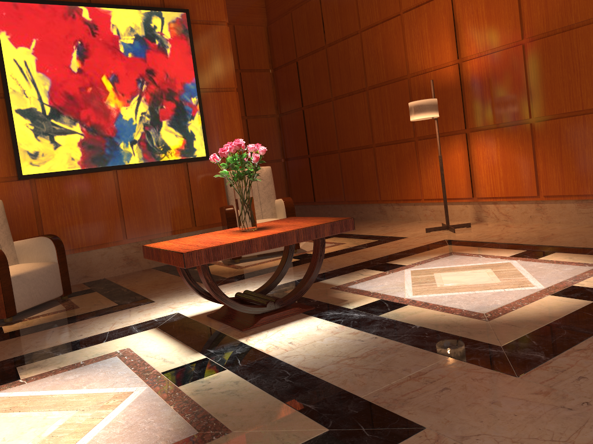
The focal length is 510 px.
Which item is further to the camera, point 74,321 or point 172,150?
point 172,150

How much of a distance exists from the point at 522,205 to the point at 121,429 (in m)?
4.79

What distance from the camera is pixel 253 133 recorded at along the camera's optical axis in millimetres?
8899

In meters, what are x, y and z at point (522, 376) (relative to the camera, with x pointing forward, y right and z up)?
(1.95, 0.86, -0.67)

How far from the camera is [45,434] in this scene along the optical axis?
6.52 feet

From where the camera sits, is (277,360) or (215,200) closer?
(277,360)

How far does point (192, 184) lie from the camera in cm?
596

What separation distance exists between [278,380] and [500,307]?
134 centimetres

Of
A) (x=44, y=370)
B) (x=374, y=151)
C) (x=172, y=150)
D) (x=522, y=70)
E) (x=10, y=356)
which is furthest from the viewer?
(x=374, y=151)

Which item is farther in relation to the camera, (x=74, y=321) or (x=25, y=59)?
(x=25, y=59)

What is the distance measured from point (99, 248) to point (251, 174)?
285 cm

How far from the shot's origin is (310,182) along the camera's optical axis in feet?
28.4

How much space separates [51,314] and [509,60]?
494 centimetres

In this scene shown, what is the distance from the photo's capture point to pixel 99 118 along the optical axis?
535 centimetres

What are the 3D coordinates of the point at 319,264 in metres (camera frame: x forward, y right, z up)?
(3.33, 0.15, -0.41)

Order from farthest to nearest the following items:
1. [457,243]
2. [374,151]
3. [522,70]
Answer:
[374,151] → [522,70] → [457,243]

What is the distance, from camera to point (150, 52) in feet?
18.5

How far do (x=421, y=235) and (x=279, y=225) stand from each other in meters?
2.59

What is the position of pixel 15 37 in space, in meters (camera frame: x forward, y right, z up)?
(4.94, -2.70, 1.58)

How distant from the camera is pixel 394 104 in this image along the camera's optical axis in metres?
6.80

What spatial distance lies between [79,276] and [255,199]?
200cm

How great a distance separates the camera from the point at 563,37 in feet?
15.9

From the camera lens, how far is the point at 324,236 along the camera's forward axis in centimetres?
318
